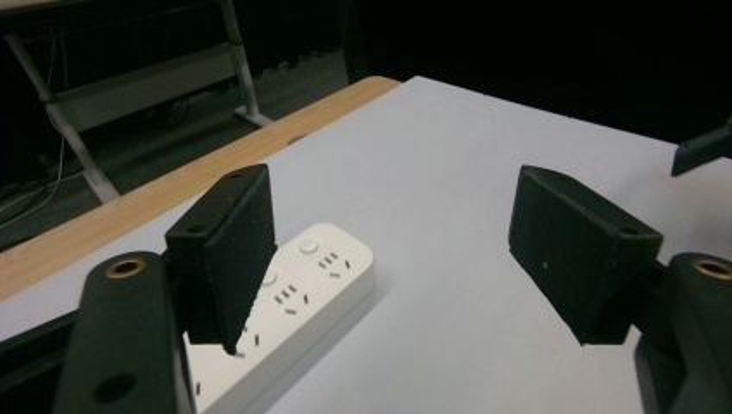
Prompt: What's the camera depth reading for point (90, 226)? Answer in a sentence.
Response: In this image, the depth of point (90, 226) is roughly 0.40 m.

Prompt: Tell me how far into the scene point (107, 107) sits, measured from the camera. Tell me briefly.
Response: The depth at point (107, 107) is 1.49 m.

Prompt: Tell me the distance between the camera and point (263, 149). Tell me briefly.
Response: Point (263, 149) is at a depth of 0.51 m.

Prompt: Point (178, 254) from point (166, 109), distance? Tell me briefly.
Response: Straight-line distance, point (178, 254) to point (166, 109): 2.45 m.

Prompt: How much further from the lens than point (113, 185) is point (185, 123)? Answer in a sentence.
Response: Behind point (113, 185), at a greater camera distance, sits point (185, 123), by 0.45 m.

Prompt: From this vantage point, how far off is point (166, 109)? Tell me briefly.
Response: In camera coordinates, point (166, 109) has a depth of 2.17 m.

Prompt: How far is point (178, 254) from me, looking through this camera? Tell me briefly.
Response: The camera is separated from point (178, 254) by 0.07 m.

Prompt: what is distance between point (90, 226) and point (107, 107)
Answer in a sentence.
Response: In the real scene, point (90, 226) and point (107, 107) are separated by 1.38 m, point to point.

